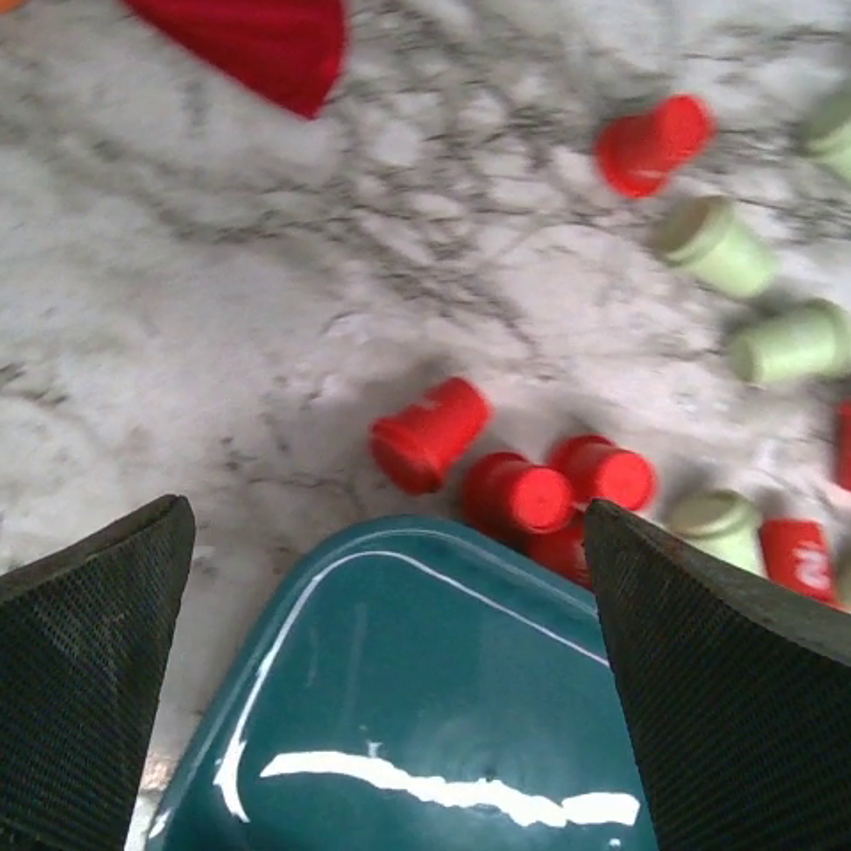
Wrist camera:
Input: Would the gripper still be short of the red cloth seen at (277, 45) after advancing 10 cm in the direction it points? True or false?
Output: true
Input: Is the red cloth to the gripper's left or to its right?
Output: left
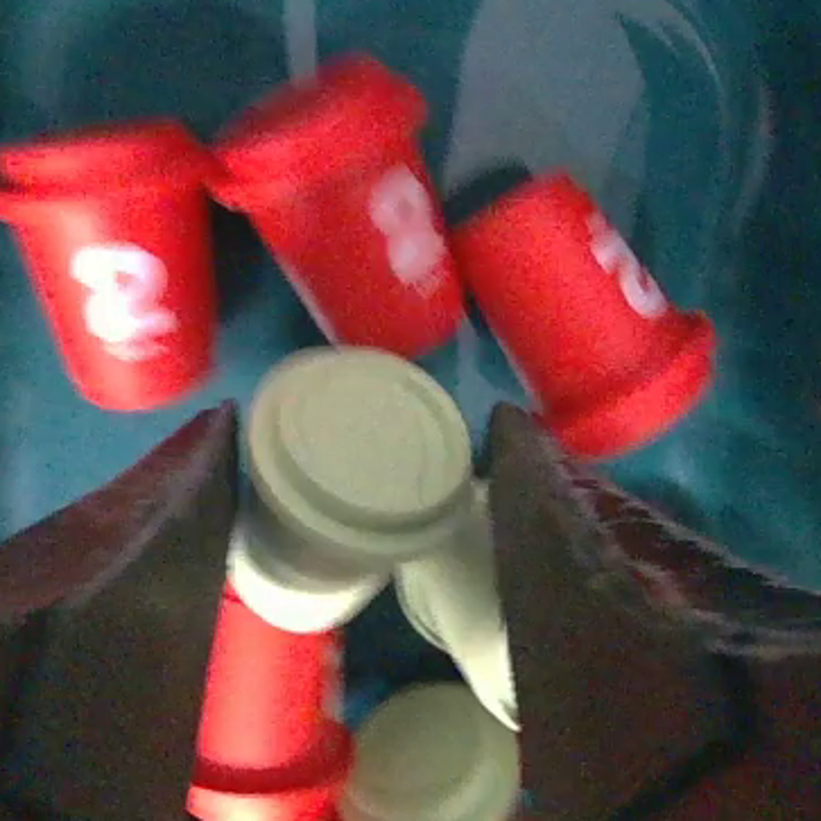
Input: Would the gripper still be short of the dark teal plastic tray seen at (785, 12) after advancing 10 cm in the direction it points? True or false?
Output: false
Input: Is the dark teal plastic tray to the gripper's left or to its right?
Output: right
